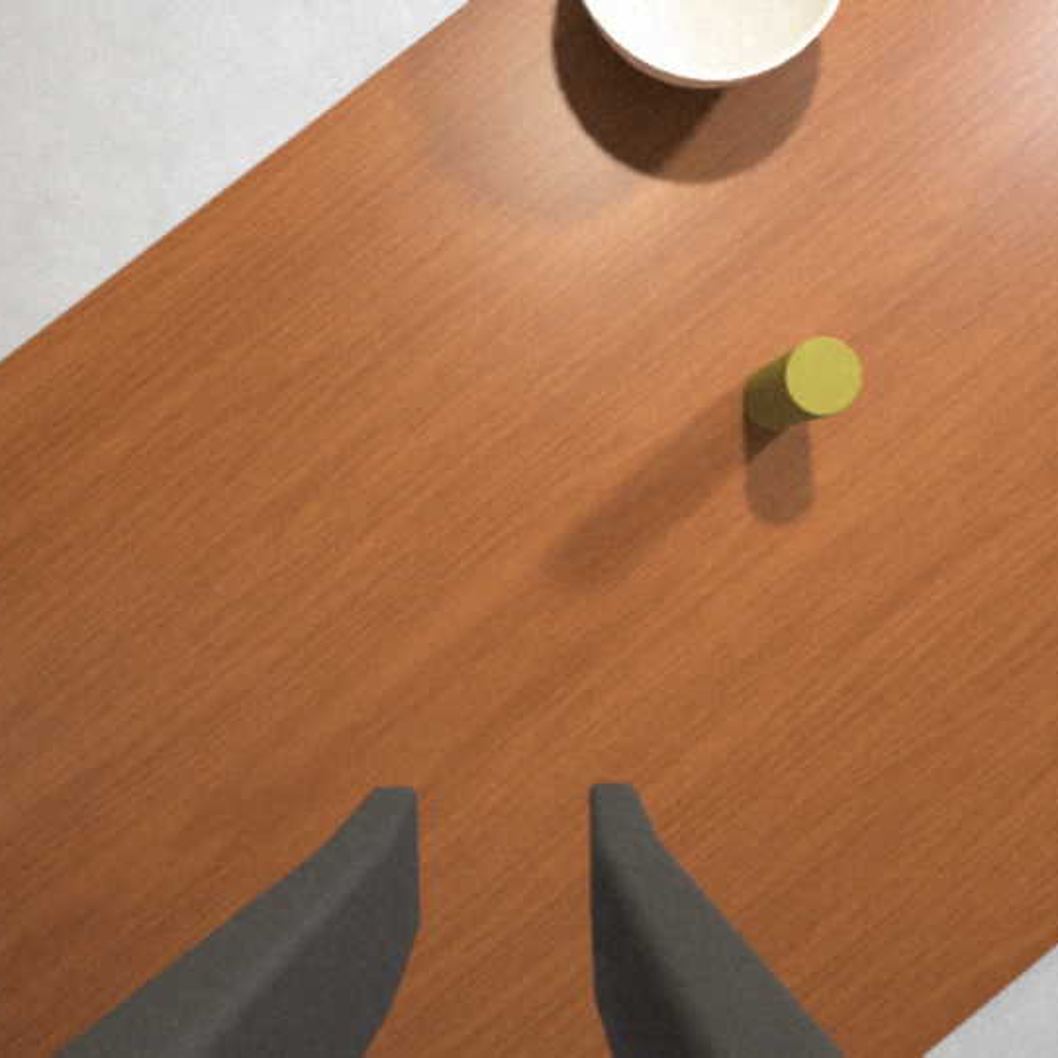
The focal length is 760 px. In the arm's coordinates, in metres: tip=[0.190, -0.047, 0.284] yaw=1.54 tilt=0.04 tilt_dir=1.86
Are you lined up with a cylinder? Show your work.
Cylinder: pixel (804, 384)
Spot straight below the gripper: (527, 591)
Gap right in the image ≈ 0.132 m
Gap up in the image ≈ 0.106 m
Image right, in the arm's axes = (cos(yaw), sin(yaw)) = (cos(1.54), sin(1.54)) = (0.031, 1.000)
Image up, in the arm's axes = (-sin(yaw), cos(yaw)) = (-1.000, 0.031)
Move = gap right × image right + gap up × image up = 0.132 × (0.031, 1.000) + 0.106 × (-1.000, 0.031) = (-0.102, 0.135) m
New position = tip + move = (0.190, -0.047) + (-0.102, 0.135) = (0.088, 0.088) m
Length of the move = √((-0.102)² + 0.135²) = 0.169 m
Lined up (within 0.02 m)? 0.169 ≥ 0.02, so no
